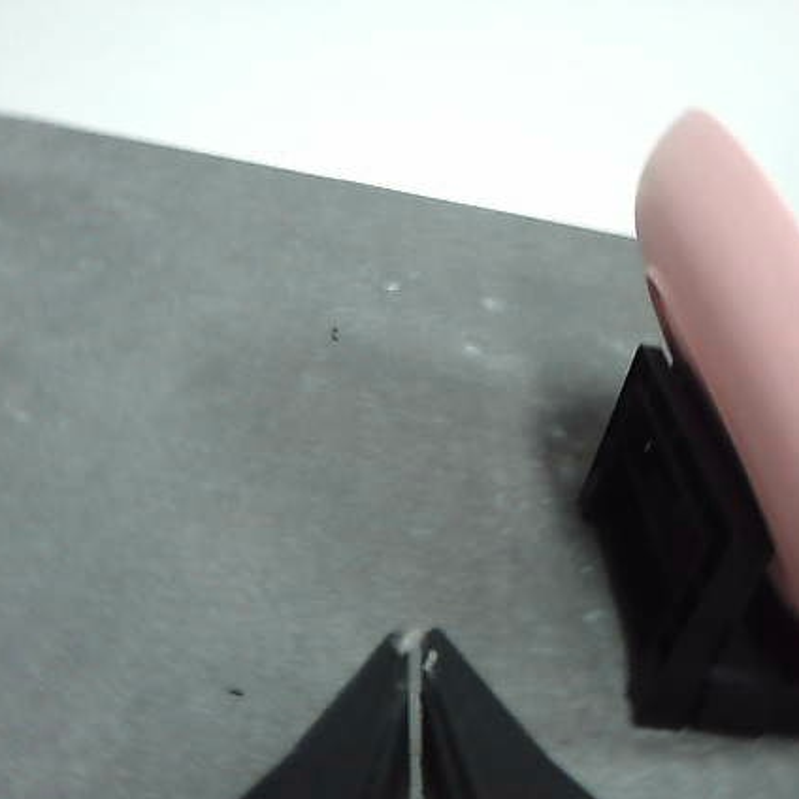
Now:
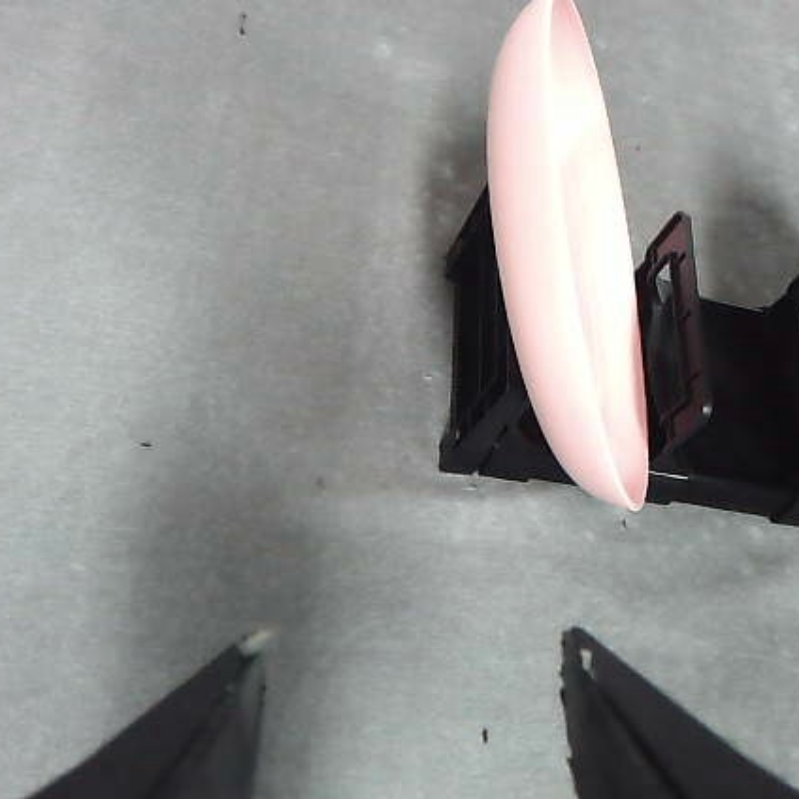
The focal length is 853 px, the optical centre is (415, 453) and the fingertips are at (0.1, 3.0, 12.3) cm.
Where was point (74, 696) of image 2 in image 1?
out of view
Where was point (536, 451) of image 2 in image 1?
[768, 679]
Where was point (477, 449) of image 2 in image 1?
[687, 677]
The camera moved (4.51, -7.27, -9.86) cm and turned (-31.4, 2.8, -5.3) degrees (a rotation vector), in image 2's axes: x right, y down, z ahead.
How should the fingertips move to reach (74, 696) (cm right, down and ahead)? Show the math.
Match in image 1: out of view, so can't triangulate
Depth by eye ≈ 30.5 cm
Right of the camera = (x - centre x) * depth / focal length = (74 - 415) * 30.5 / 853 = -12.2 cm
Down from the camera = (y - centre y) * depth / focal length = (696 - 453) * 30.5 / 853 = 8.7 cm
From the fingertips = (right, down, depth) - fingertips = (-12.2, 8.7, 30.5) - (0.1, 3.0, 12.3) = (-12.3, 5.7, 18.2) cm
Is that point where the fingertips would close? no
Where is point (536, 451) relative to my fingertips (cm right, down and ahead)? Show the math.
Match in image 1: (768, 679)
Lens distortion: small
With the camera's turn undone = (768, 679) rotated by (31.4, -2.8, 5.3) degrees = (719, 230)
Disparity in y = 230 - 451 = -221 px
Pixels from centre = 230 - 453 = -223 px
Depth = (focal length * move down - pixels from centre * move ahead) / disparity = (853 * (-7.27) - (-223) * (-9.86)) / (-221) = (-6201.31 - 2198.78) / (-221) = -8400.09 / (-221) = 38.0 cm
Right of the camera = (x - centre x) * depth / focal length = (536 - 415) * 38.0 / 853 = 5.4 cm
Down from the camera = (y - centre y) * depth / focal length = (451 - 453) * 38.0 / 853 = -0.1 cm
From the fingertips = (right, down, depth) - fingertips = (5.4, -0.1, 38.0) - (0.1, 3.0, 12.3) = (5.3, -3.1, 25.7) cm
Is that point where the fingertips would close? no
